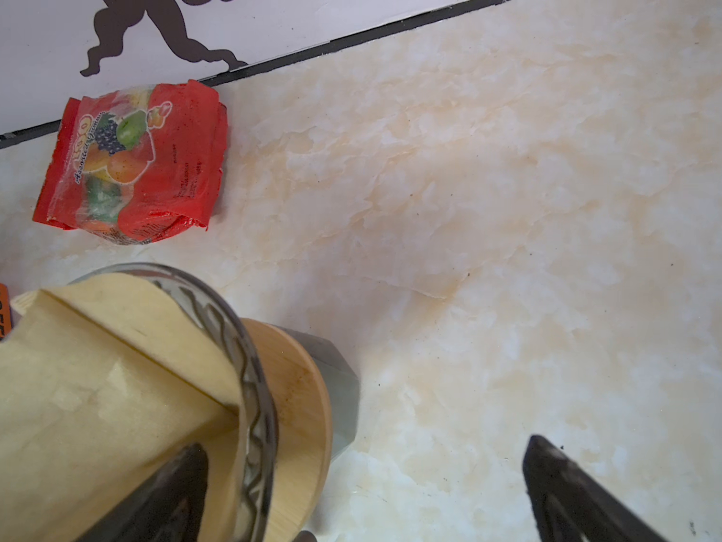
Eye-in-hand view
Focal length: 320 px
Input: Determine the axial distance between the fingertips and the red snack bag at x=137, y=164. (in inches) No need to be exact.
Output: ~10 inches.
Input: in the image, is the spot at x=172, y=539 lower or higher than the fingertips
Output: Lower.
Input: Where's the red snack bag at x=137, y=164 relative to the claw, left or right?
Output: Left.
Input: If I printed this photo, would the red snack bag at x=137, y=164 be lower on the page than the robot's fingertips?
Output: No.
